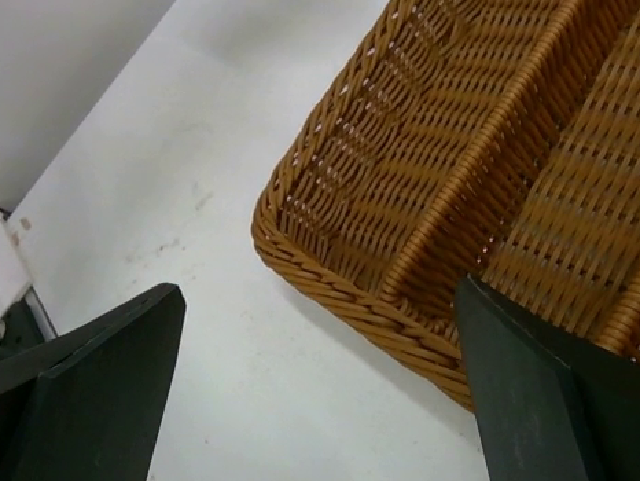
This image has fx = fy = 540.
From the spot at pixel x=213, y=268, how far is the spot at pixel x=584, y=65? Answer in centimetres. 26.7 cm.
From the spot at pixel x=356, y=296, how far is the spot at pixel x=360, y=50? Answer in centimetres. 14.7 cm.
From the spot at pixel x=260, y=373, how far is the spot at pixel x=523, y=90? Answer in centimetres. 21.5 cm.
Which one is farther, camera-wise: the spot at pixel x=356, y=296 or the spot at pixel x=213, y=268? The spot at pixel x=213, y=268.
From where this photo was taken, how far away is the spot at pixel x=260, y=373? Answer in centimetres. 32.9 cm.
Looking at this photo, what's the depth of the spot at pixel x=484, y=430? Answer in centimetres. 12.4 cm.
In terms of distance to the camera, which is greater: the spot at pixel x=360, y=50 or the spot at pixel x=523, y=90? The spot at pixel x=360, y=50.
